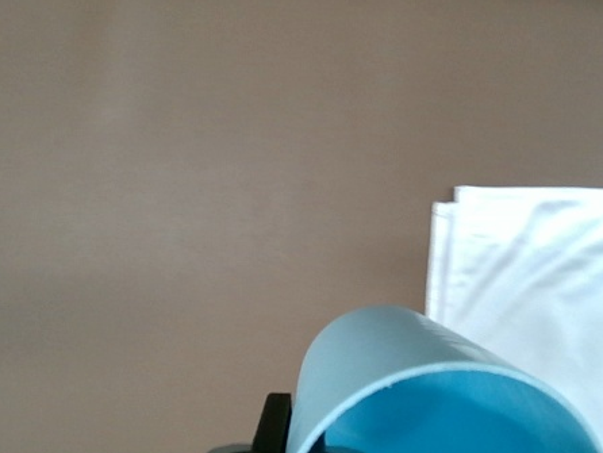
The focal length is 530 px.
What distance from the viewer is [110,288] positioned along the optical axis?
48.3 cm

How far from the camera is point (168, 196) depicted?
1.578 ft

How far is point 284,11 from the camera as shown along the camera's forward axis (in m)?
0.48

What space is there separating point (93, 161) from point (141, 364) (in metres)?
0.19

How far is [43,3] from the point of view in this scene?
1.624 feet

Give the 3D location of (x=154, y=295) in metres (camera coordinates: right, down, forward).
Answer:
(-0.132, 0.063, 0.480)

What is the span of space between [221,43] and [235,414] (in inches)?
13.18

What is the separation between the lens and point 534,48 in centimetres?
45.8

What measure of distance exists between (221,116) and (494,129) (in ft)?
0.80

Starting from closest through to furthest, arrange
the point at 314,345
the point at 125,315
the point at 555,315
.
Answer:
the point at 314,345 < the point at 555,315 < the point at 125,315

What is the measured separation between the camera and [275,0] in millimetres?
478

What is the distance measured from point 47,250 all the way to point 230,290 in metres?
0.17

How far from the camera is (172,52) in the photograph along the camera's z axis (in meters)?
0.48

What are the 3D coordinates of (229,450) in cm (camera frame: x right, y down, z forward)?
(-1.7, 5.4, 12.5)

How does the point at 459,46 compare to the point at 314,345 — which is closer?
the point at 314,345

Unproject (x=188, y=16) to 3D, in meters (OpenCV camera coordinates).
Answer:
(-0.102, -0.190, 0.484)

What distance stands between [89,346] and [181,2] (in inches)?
12.78

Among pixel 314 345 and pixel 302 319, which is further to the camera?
pixel 302 319

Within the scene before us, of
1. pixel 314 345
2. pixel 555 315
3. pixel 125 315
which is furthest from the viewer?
pixel 125 315

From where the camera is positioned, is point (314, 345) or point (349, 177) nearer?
point (314, 345)

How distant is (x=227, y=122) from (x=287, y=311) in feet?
0.58

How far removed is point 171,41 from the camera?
48.5 centimetres

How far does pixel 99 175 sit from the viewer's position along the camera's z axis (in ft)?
1.60
